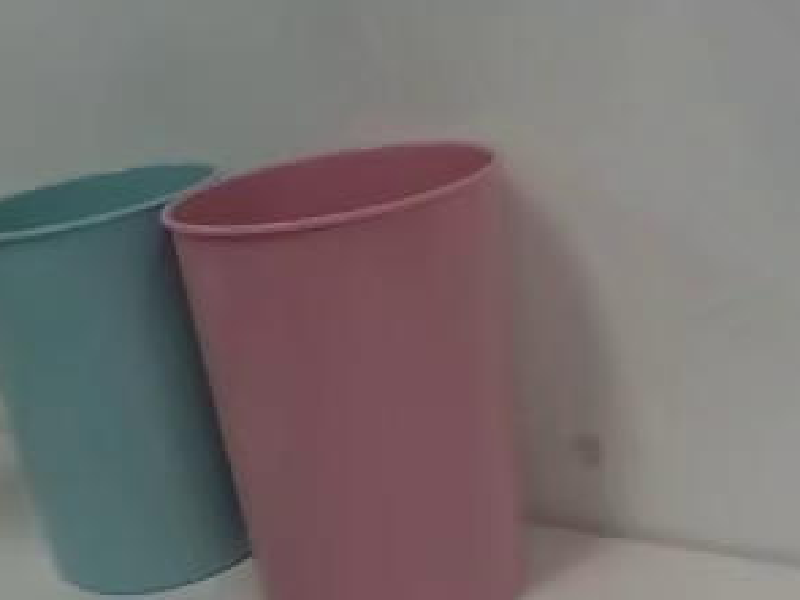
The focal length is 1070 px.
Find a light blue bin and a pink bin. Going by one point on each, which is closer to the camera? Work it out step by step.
Light blue bin: at (90, 338), depth: about 56.1 cm
Pink bin: at (356, 357), depth: about 47.0 cm
Comparison: 47.0 < 56.1
Answer: pink bin
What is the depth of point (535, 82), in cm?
52.0
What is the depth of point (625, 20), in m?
0.482
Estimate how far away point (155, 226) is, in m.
0.552
